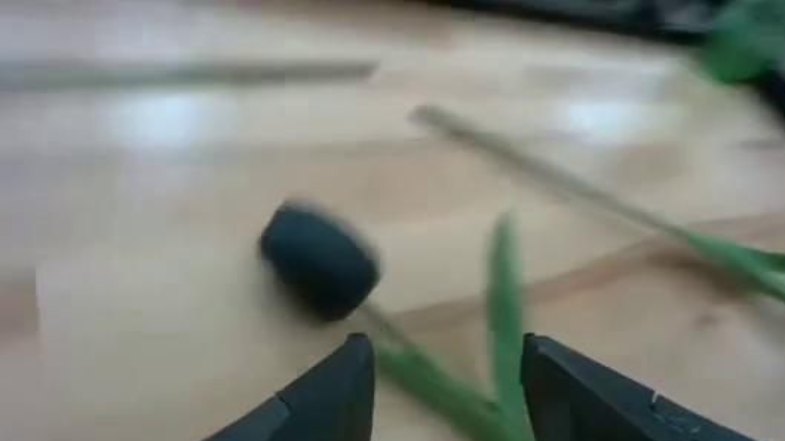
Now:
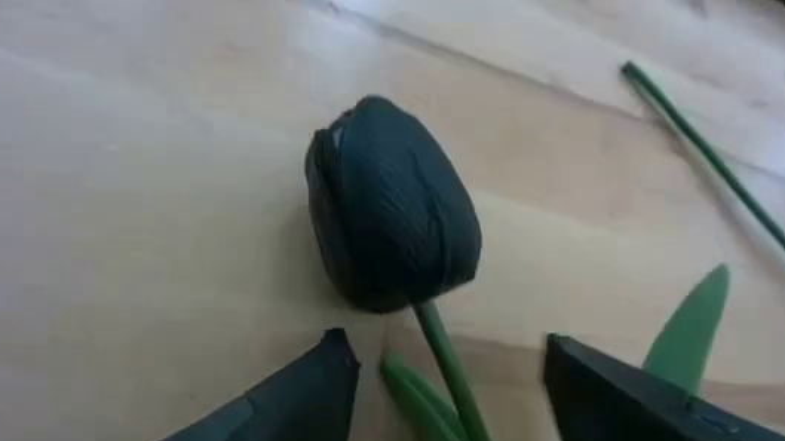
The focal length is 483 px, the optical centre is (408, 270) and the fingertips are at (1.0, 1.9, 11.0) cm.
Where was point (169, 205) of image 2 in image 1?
[186, 309]
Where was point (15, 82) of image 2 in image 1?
[67, 277]
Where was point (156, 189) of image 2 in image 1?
[174, 303]
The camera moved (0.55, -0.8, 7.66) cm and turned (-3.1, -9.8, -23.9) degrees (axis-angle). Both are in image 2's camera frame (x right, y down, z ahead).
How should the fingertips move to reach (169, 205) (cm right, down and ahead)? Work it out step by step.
Same point in image 1: (186, 309)
Lens distortion: small
With the camera's turn undone = (186, 309) rotated by (3.1, 9.8, 23.9) degrees = (285, 211)
Disparity in x = 285 − 169 = 116 px
Pixels from centre = 285 − 408 = -123 px
Depth = (focal length × move right − pixels from centre × move ahead) ÷ disparity = (483 × 0.55 − (-123) × 7.66) ÷ 116 = (265.65 − (-942.18)) ÷ 116 = 1207.83 ÷ 116 = 10.4 cm
Right of the camera = (x − centre x) × depth ÷ focal length = (169 − 408) × 10.4 ÷ 483 = -5.1 cm
Down from the camera = (y − centre y) × depth ÷ focal length = (205 − 270) × 10.4 ÷ 483 = -1.4 cm
Offset = (right, down, depth) − fingertips = (-5.1, -1.4, 10.4) − (1.0, 1.9, 11.0) = (-6.1, -3.3, -0.6) cm
Between the fingers? no
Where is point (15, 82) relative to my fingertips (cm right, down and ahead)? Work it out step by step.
Same point in image 1: (67, 277)
Lens distortion: small
With the camera's turn undone = (67, 277) rotated by (3.1, 9.8, 23.9) degrees = (203, 141)
Disparity in x = 203 − 15 = 188 px
Pixels from centre = 203 − 408 = -205 px
Depth = (focal length × move right − pixels from centre × move ahead) ÷ disparity = (483 × 0.55 − (-205) × 7.66) ÷ 188 = (265.65 − (-1570.3)) ÷ 188 = 1835.95 ÷ 188 = 9.8 cm
Right of the camera ≈ -8.1 cm
Down from the camera ≈ -3.9 cm
Offset = (right, down, depth) − fingertips = (-8.1, -3.9, 9.8) − (1.0, 1.9, 11.0) = (-9.1, -5.8, -1.2) cm
Between the fingers? no
